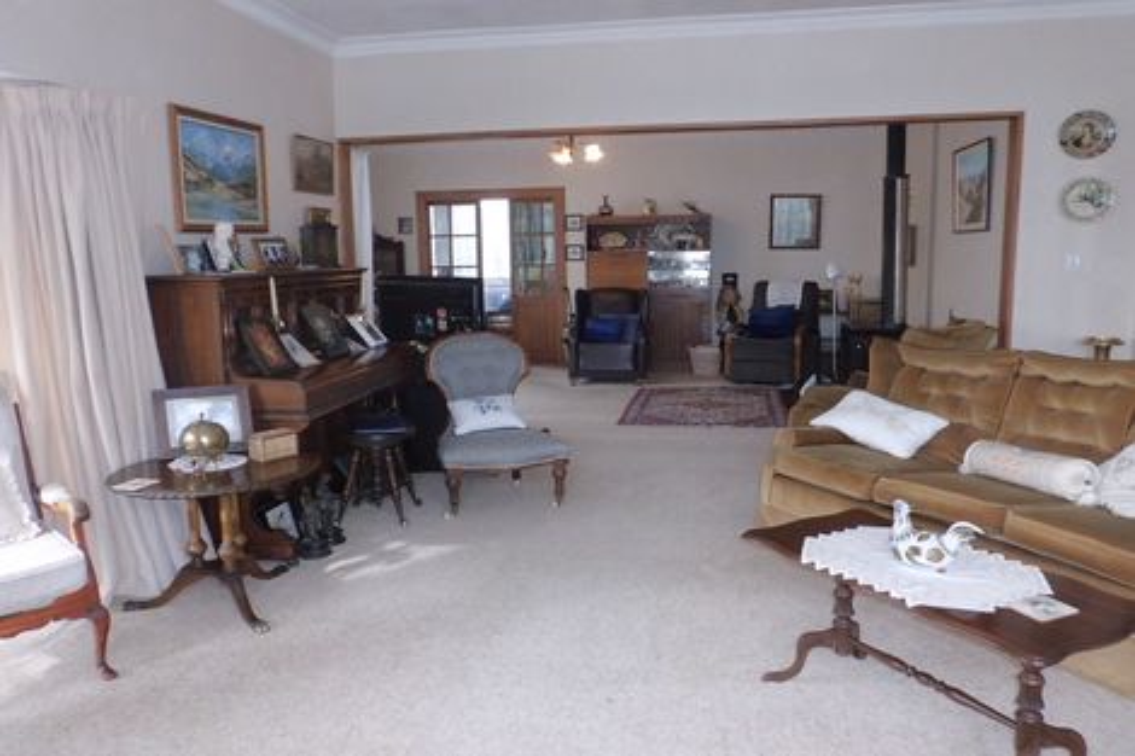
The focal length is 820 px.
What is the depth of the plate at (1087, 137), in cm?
460.1
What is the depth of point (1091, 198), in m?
5.529
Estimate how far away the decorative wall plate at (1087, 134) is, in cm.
460.1
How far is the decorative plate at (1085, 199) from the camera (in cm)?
554.6
